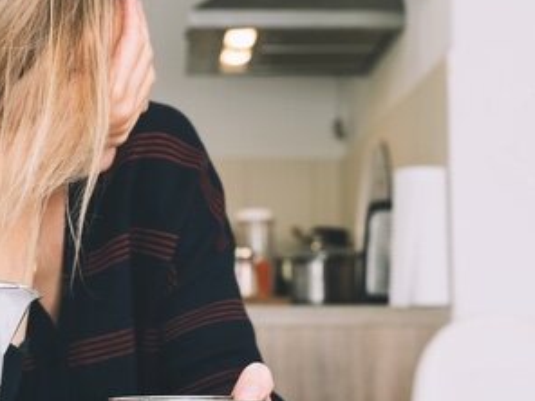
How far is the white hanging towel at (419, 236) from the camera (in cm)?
216.0
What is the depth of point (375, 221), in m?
2.412
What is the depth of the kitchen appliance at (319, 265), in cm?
258.8
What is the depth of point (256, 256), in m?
3.205
